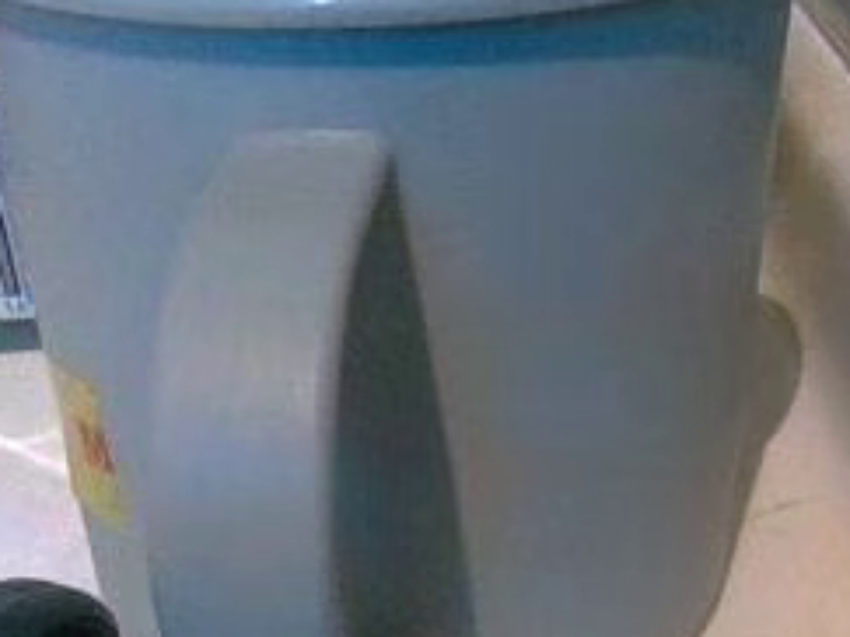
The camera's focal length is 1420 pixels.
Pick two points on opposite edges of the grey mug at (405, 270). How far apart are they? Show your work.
True span: about 7.2 cm
Endpoints: (51, 368), (772, 169)
Span in pixels = sqrt((772 - 51)^2 + (368 - 169)^2) = 748 px
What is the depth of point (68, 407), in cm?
14.4
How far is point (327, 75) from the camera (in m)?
0.104
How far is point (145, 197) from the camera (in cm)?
11.4
